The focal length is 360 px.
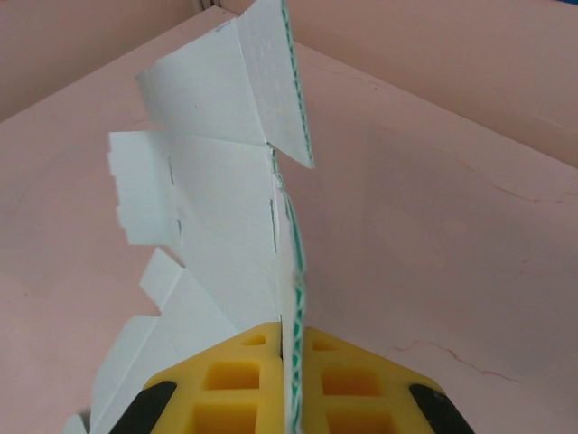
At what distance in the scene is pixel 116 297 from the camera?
336 millimetres

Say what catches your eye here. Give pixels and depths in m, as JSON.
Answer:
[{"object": "thin card", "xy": [226, 208], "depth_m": 0.163}]

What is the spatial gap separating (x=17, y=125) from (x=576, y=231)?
71.6cm

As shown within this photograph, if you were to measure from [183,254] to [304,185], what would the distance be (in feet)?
0.52

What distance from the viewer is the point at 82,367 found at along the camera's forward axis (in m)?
0.30

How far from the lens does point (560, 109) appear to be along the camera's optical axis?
0.33m

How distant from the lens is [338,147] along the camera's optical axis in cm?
40.4

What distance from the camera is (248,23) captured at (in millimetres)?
93

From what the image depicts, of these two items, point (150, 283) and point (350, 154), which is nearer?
point (150, 283)

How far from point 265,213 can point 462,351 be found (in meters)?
0.22

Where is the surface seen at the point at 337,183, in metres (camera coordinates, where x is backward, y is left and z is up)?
(-0.375, -0.053, 0.035)

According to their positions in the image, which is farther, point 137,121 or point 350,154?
point 137,121

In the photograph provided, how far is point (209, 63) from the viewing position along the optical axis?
130 millimetres

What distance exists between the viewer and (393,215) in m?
0.34

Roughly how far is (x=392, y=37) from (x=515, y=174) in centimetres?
21.6

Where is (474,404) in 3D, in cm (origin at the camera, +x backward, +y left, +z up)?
(-24.5, -13.0, -13.1)

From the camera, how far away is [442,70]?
404 mm

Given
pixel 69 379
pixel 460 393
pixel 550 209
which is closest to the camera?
pixel 460 393
